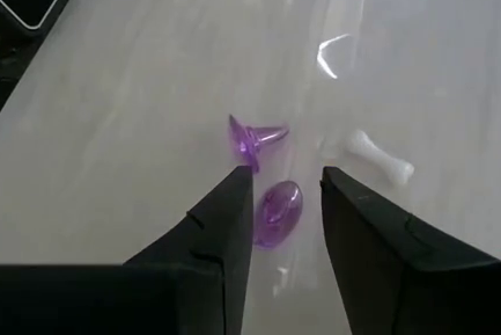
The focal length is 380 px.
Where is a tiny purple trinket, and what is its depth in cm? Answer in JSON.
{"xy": [280, 205], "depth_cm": 13.0}
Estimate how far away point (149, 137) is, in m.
0.15
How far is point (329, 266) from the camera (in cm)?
12.2
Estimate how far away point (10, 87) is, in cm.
17.0
